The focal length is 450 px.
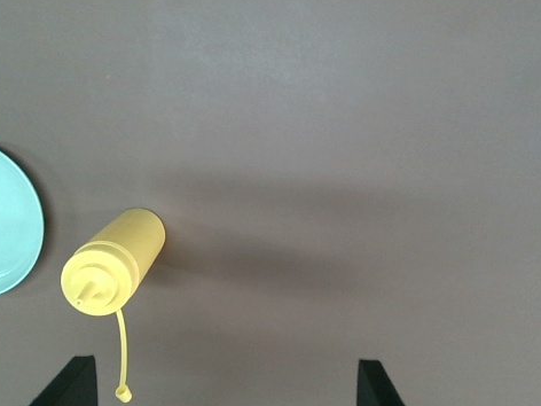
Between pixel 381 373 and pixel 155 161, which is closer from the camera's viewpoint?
pixel 381 373

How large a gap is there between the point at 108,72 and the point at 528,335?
24.11 inches

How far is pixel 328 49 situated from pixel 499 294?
0.368 meters

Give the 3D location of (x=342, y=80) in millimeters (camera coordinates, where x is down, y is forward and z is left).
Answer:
(-138, 506, -81)

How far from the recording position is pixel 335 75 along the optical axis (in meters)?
0.504

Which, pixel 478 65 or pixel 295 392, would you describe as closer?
pixel 478 65

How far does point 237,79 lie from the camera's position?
50.4 cm

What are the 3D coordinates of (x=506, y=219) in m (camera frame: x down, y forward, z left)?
(0.020, 0.541, -0.286)

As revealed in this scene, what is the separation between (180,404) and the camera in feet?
1.925

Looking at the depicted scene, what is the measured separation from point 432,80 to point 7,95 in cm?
48.9

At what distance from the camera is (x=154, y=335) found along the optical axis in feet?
1.858

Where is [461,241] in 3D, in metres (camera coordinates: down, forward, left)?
(0.047, 0.545, -0.233)

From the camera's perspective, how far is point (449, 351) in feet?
1.889

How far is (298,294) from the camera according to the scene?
0.556m

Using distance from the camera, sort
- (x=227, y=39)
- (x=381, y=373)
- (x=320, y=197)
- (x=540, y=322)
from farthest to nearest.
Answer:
(x=540, y=322) > (x=320, y=197) > (x=227, y=39) > (x=381, y=373)

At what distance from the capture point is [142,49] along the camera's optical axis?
496 mm

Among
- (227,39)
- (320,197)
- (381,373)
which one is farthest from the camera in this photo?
(320,197)

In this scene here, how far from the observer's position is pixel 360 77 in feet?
1.658

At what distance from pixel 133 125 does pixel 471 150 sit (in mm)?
396

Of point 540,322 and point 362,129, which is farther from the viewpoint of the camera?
point 540,322

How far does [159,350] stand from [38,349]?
16.0 cm

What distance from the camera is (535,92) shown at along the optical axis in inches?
20.13

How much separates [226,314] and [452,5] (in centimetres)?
44.7
